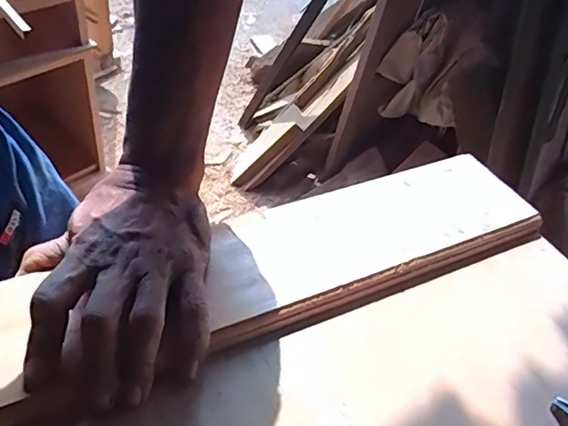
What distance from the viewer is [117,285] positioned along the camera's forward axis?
278mm

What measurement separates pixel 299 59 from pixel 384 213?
5.482ft

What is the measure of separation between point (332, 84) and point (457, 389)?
1411mm

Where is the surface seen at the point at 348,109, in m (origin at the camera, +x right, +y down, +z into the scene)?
(0.212, -0.342, 1.630)

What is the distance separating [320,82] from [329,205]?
1.404m

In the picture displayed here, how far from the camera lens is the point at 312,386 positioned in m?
0.301

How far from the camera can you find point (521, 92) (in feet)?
4.989

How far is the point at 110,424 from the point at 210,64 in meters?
0.224

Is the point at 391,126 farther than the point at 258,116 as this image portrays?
No

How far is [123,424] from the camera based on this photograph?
272mm

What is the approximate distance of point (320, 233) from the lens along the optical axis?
1.250ft

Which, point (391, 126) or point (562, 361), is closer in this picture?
point (562, 361)

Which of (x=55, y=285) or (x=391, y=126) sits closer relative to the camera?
(x=55, y=285)

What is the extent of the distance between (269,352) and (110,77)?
2.098 m

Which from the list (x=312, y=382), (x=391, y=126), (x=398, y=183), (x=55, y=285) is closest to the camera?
(x=55, y=285)

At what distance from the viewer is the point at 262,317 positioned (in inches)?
12.56

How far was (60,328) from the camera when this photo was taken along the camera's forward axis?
0.279 meters

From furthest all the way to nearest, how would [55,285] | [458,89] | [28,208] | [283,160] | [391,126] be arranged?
[283,160] > [391,126] > [458,89] > [28,208] > [55,285]

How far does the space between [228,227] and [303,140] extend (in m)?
1.460

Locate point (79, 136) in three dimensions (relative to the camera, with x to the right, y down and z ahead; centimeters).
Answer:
(-59.4, -22.3, 143.2)

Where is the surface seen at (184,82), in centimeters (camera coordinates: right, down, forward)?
(-6.6, -8.7, 32.7)

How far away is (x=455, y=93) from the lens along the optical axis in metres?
1.407

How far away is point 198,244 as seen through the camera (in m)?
0.330
